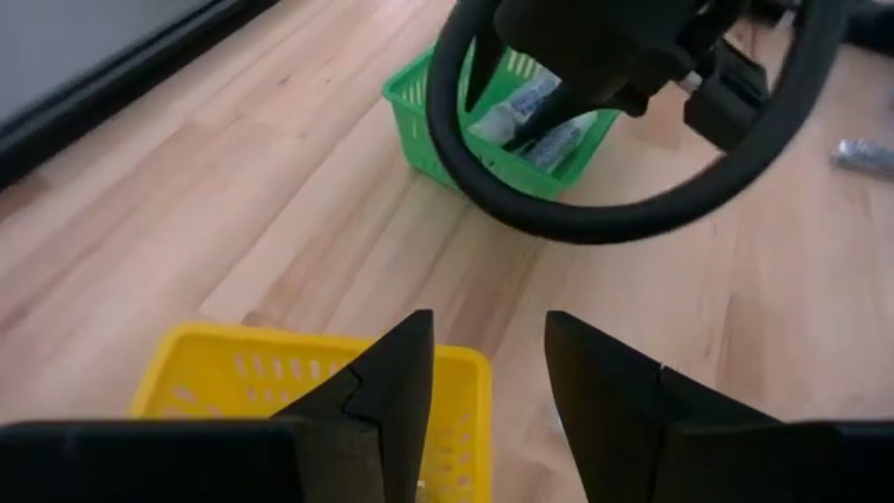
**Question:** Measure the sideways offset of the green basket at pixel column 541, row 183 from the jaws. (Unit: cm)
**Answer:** Something like 3.4 cm right.

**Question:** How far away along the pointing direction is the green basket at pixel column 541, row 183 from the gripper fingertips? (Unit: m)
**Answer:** It's 0.123 m.

